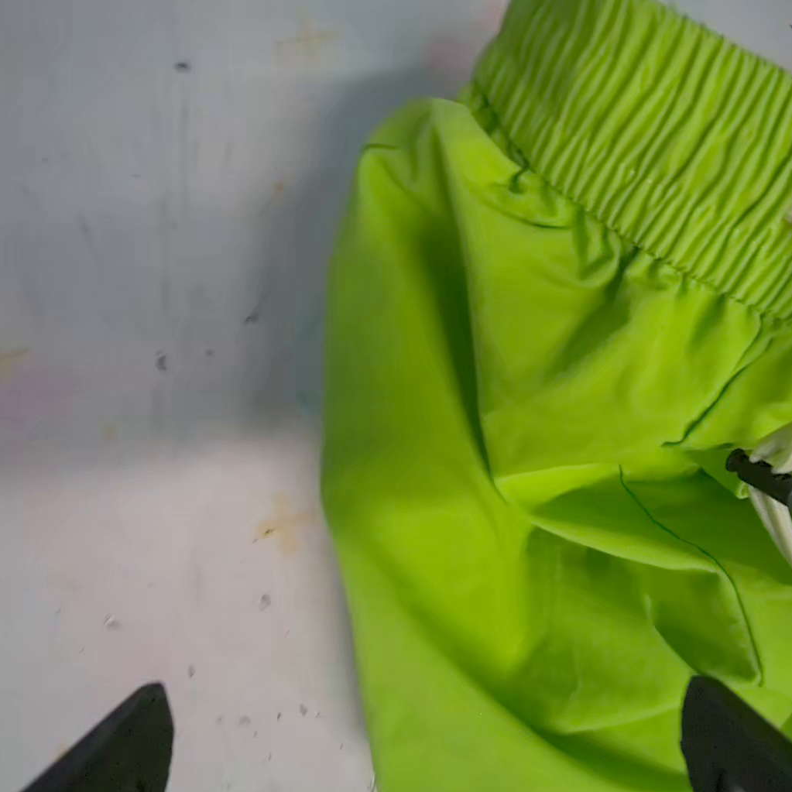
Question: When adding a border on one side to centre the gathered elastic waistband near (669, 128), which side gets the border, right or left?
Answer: right

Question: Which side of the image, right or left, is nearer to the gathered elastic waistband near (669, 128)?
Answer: right

